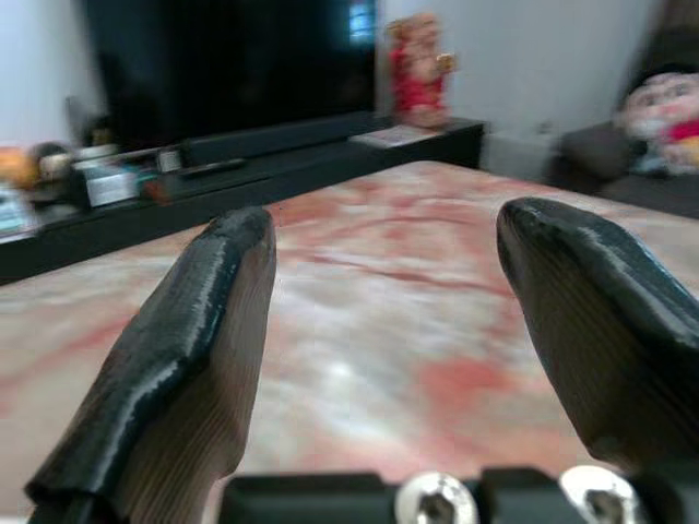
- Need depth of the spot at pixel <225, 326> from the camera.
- 6.2 cm
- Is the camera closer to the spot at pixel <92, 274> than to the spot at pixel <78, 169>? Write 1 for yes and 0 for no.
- 1
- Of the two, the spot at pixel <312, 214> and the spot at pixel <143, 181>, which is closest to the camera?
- the spot at pixel <312, 214>
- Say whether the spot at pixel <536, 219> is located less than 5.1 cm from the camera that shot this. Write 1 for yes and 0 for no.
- 0
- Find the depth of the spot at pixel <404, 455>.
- 25.6 cm
